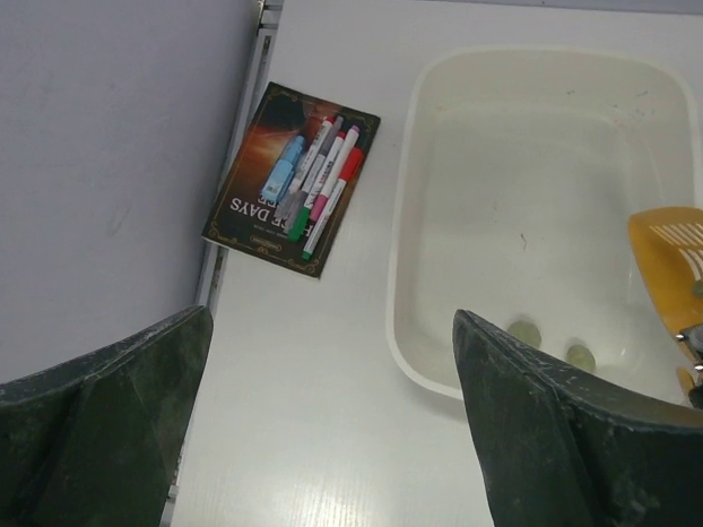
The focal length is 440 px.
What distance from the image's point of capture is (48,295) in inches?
13.19

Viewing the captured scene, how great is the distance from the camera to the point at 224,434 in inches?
19.12

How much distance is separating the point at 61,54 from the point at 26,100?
0.156ft

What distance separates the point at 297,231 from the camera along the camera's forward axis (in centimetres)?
50.7

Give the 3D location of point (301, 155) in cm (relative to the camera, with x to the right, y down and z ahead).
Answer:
(-6.0, -12.8, 52.5)

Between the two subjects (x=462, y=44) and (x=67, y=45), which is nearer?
(x=67, y=45)

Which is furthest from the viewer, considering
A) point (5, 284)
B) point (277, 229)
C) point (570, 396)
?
point (277, 229)

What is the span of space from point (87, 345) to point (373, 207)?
0.32 metres

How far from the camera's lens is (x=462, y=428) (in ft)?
1.51

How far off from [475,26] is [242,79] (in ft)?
1.02

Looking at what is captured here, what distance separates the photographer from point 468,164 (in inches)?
20.28

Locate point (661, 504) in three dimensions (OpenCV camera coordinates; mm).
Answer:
(40, 31, 56)

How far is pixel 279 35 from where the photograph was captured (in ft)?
1.90

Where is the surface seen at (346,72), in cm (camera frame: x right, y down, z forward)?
(-0.6, -24.1, 55.7)

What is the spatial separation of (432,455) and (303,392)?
15.0cm

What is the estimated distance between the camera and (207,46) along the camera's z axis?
50.7 cm

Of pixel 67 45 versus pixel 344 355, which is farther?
pixel 344 355

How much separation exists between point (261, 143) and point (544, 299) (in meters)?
0.37

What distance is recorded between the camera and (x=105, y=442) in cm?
9.0

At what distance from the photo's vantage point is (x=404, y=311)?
1.579 feet

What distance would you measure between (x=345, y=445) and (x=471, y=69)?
1.420 feet

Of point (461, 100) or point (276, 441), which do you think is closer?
point (276, 441)

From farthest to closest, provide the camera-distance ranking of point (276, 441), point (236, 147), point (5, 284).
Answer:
point (236, 147) → point (276, 441) → point (5, 284)
